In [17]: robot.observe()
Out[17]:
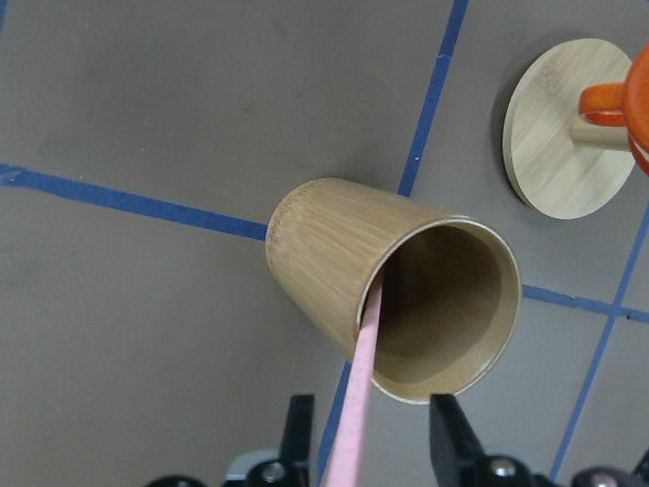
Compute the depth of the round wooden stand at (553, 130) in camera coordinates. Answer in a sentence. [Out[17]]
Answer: It's roughly 351 millimetres from the lens.
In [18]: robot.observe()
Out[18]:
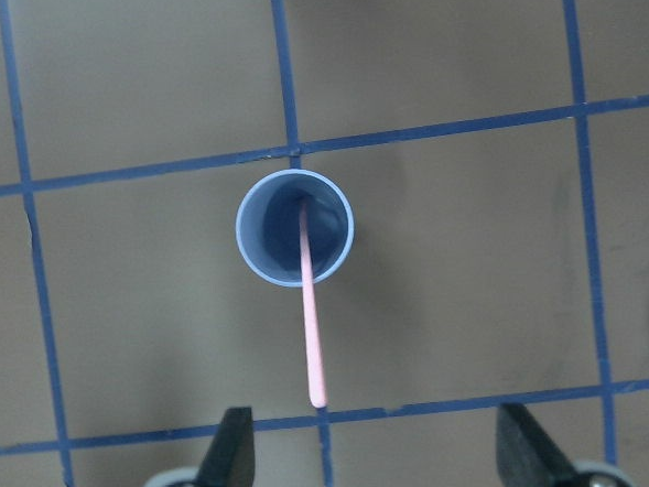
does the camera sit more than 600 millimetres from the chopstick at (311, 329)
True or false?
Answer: false
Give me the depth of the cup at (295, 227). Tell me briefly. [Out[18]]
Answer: Looks like 443 millimetres.
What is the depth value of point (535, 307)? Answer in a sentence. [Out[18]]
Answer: That's 431 millimetres.
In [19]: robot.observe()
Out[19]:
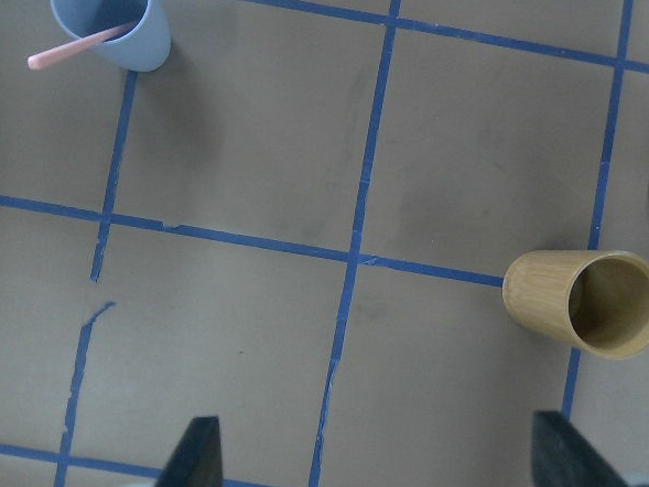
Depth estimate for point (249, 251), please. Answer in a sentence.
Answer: It's about 506 millimetres away.
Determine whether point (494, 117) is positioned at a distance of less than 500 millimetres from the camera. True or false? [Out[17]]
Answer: true
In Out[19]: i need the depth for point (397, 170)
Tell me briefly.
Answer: Close to 506 millimetres.
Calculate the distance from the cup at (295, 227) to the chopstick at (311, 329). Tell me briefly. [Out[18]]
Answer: Around 124 millimetres.
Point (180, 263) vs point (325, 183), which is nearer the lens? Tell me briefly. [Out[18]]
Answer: Point (325, 183).
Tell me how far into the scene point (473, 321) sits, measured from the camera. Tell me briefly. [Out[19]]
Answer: 507 millimetres, roughly.
